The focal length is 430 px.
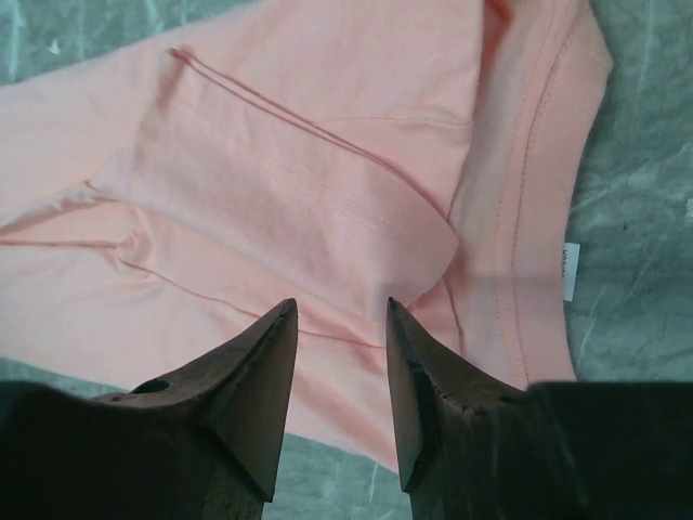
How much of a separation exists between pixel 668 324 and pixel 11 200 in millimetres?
435

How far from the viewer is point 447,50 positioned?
0.15 metres

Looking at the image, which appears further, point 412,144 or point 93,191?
point 93,191

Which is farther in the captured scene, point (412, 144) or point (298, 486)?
point (298, 486)

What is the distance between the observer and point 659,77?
0.15 m

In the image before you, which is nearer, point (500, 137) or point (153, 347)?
point (500, 137)

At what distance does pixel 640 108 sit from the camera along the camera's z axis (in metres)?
0.15

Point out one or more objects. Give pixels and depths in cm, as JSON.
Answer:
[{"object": "folded cloth", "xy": [325, 195], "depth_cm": 19.4}]

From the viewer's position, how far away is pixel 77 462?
1.55 inches

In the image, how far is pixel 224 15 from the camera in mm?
217

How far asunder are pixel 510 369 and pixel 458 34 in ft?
0.47

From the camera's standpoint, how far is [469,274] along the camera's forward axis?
0.19 meters

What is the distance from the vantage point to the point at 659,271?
162mm

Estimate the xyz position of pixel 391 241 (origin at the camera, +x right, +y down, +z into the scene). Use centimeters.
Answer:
(1.5, -0.7, 18.0)

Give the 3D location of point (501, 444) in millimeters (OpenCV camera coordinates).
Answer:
(14, 18, 40)

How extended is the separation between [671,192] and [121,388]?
1.203 feet

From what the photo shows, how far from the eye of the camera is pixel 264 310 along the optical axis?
24.8 cm

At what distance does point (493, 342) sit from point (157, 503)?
16.6 cm
